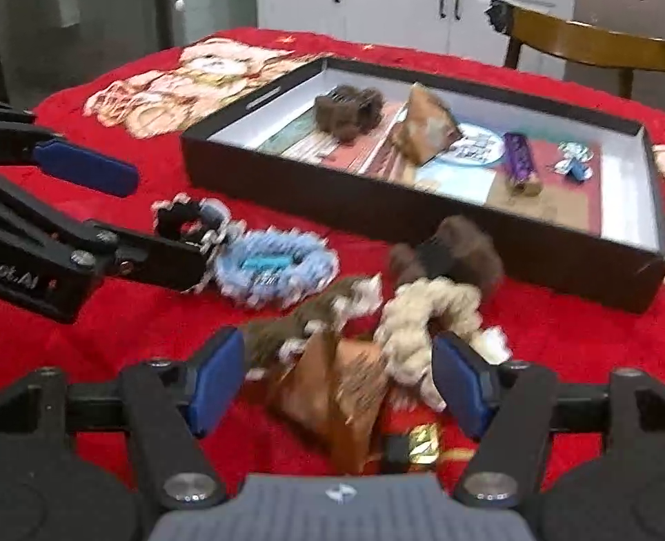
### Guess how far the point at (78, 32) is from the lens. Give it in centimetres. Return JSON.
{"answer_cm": 151.9}

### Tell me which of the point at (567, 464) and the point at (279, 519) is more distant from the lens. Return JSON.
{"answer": "point at (567, 464)"}

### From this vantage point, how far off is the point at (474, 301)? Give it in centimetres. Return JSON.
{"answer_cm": 23.6}

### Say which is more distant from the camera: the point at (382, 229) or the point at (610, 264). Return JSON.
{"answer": "point at (382, 229)"}

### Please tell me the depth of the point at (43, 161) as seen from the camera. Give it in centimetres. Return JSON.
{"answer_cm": 21.7}

